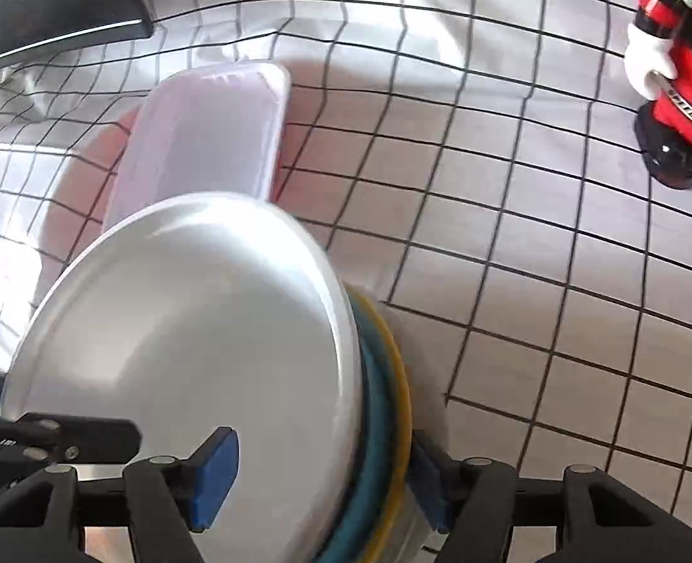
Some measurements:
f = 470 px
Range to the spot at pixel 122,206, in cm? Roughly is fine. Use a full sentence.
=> From the viewpoint of this photo, the spot at pixel 122,206 is 30 cm away.
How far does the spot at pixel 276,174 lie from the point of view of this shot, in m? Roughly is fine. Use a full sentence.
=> In camera coordinates, the spot at pixel 276,174 has a depth of 0.33 m.
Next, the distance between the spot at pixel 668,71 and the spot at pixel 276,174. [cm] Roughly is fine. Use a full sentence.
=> The straight-line distance between the spot at pixel 668,71 and the spot at pixel 276,174 is 26 cm.
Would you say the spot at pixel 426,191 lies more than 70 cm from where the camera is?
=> Nope.
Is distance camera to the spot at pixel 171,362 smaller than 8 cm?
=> Nope.
